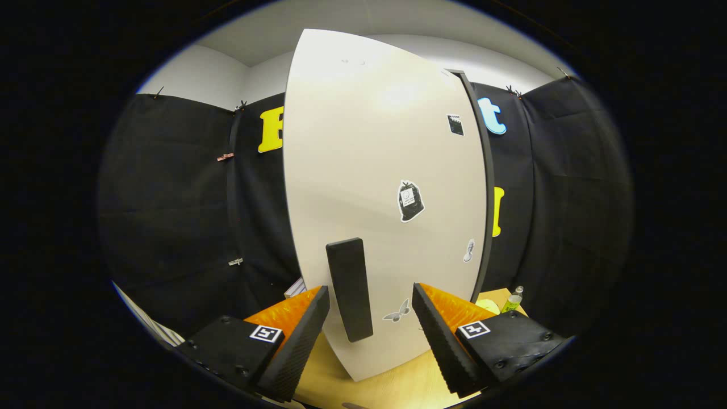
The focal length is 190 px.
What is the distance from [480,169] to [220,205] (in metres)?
1.15

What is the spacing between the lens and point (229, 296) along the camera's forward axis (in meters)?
0.76

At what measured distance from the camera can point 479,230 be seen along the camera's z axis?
12.42 inches

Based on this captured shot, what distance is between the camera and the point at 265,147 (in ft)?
2.78

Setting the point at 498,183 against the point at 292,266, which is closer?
the point at 498,183

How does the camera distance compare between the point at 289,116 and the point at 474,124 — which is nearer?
the point at 289,116

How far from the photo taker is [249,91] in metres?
0.80

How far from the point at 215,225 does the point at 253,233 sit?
9.50 inches

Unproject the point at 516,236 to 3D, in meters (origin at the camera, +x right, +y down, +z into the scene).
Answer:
(0.857, 0.160, 0.817)

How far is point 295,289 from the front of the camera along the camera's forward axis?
0.57 meters

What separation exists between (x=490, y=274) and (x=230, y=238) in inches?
60.81

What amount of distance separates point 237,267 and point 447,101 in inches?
49.22

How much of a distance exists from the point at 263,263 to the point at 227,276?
0.26 meters

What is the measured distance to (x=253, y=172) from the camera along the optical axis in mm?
870

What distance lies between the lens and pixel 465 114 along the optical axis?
0.27 meters

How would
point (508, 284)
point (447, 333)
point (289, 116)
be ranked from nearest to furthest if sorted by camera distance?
point (447, 333) → point (289, 116) → point (508, 284)

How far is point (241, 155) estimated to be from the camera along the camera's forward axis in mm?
846

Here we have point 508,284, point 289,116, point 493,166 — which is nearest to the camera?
point 289,116

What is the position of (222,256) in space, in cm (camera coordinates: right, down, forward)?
(-81.4, 28.6, 77.9)

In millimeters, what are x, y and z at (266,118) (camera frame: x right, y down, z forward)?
(-578, -610, 816)

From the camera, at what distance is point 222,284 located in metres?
0.74

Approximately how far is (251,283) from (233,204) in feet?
1.85

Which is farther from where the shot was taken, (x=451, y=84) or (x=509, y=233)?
(x=509, y=233)
